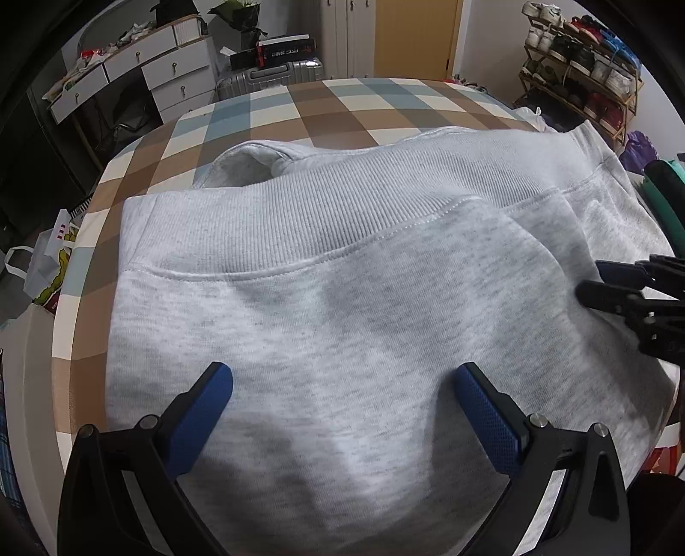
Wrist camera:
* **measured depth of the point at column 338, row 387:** 9.6 centimeters.
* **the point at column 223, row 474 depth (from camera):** 7.6 centimeters.
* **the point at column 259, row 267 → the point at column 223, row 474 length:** 9.0 centimeters.
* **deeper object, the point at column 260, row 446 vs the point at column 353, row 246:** The point at column 353, row 246.
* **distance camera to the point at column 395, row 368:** 9.8 centimeters.
